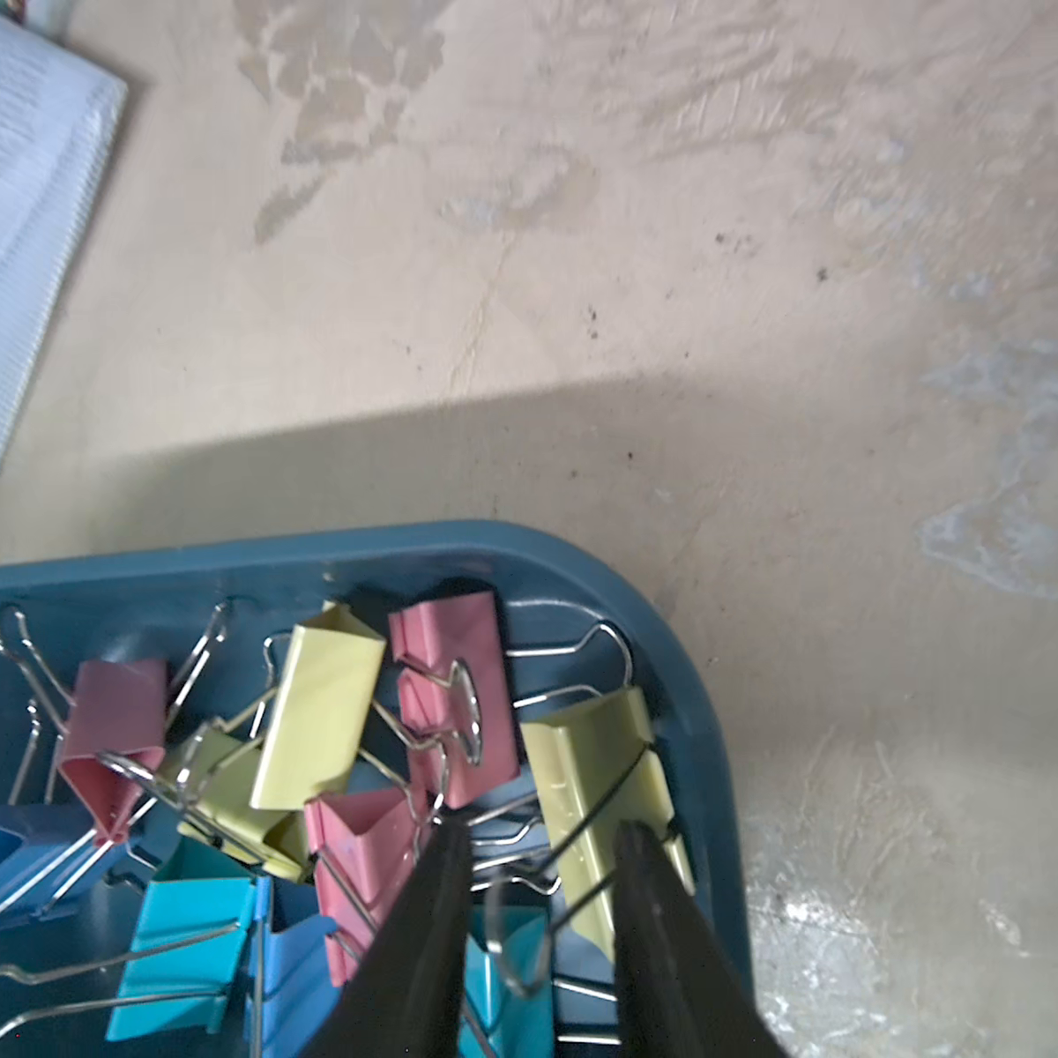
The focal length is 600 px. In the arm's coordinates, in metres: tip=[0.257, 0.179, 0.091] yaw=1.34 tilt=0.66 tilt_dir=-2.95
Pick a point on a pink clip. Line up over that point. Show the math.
Pink clip: at (113, 718)
Where the gripper would land: (611, 772)
Offset right in the picture: about -0.159 m
Offset up in the picture: about 0.003 m
Picture right, in the arm's axes = (cos(yaw), sin(yaw)) = (cos(1.34), sin(1.34)) = (0.229, 0.973)
Picture up, in the arm's axes = (-sin(yaw), cos(yaw)) = (-0.973, 0.229)
Move = offset right * picture right + offset up * picture up = -0.159 * (0.229, 0.973) + 0.003 * (-0.973, 0.229) = (-0.039, -0.154) m
Target = tip + move = (0.257, 0.179) + (-0.039, -0.154) = (0.218, 0.025) m
Distance to move = sqrt((-0.039)^2 + (-0.154)^2) = 0.159 m
Lined up before the move (within 0.02 m)? 0.159 >= 0.02, so no
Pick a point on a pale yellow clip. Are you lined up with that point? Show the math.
Pale yellow clip: at (336, 651)
Where the gripper would land: (611, 772)
Offset right in the picture: about -0.079 m
Offset up in the picture: about 0.025 m
Picture right, in the arm's axes = (cos(yaw), sin(yaw)) = (cos(1.34), sin(1.34)) = (0.229, 0.973)
Picture up, in the arm's axes = (-sin(yaw), cos(yaw)) = (-0.973, 0.229)
Move = offset right * picture right + offset up * picture up = -0.079 * (0.229, 0.973) + 0.025 * (-0.973, 0.229) = (-0.042, -0.071) m
Target = tip + move = (0.257, 0.179) + (-0.042, -0.071) = (0.215, 0.108) m
Distance to move = sqrt((-0.042)^2 + (-0.071)^2) = 0.082 m
Lined up (within 0.02 m)? 0.082 >= 0.02, so no
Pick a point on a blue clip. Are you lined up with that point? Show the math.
Blue clip: at (295, 994)
Where the gripper would land: (611, 772)
Offset right in the picture: about -0.093 m
Offset up in the picture: about -0.067 m
Picture right, in the arm's axes = (cos(yaw), sin(yaw)) = (cos(1.34), sin(1.34)) = (0.229, 0.973)
Picture up, in the arm's axes = (-sin(yaw), cos(yaw)) = (-0.973, 0.229)
Move = offset right * picture right + offset up * picture up = -0.093 * (0.229, 0.973) + (-0.067) * (-0.973, 0.229) = (0.044, -0.106) m
Target = tip + move = (0.257, 0.179) + (0.044, -0.106) = (0.301, 0.073) m
Distance to move = sqrt(0.044^2 + (-0.106)^2) = 0.115 m
Lined up (within 0.02 m)? 0.115 >= 0.02, so no
